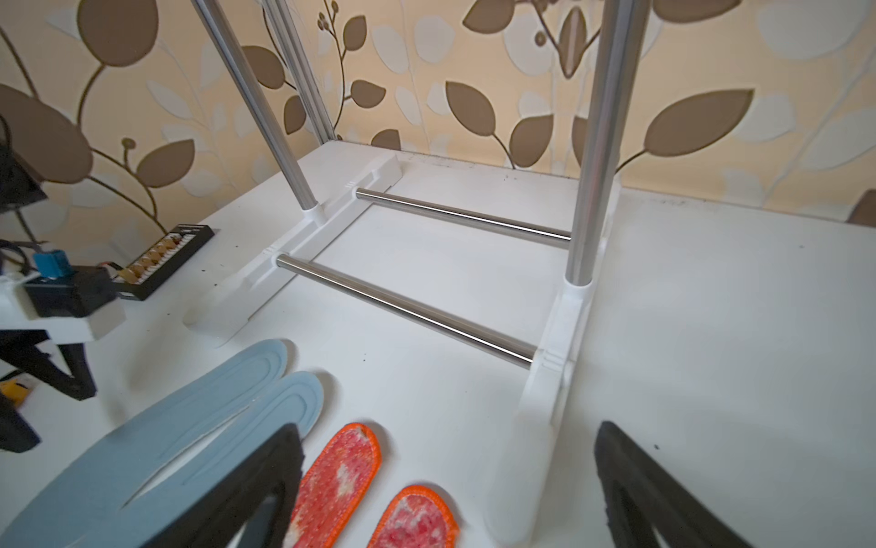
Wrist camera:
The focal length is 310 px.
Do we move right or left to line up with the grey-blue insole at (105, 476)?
left

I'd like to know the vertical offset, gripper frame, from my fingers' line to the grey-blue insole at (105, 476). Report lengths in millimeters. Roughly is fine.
down 195 millimeters

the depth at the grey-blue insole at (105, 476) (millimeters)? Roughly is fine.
~280 millimeters

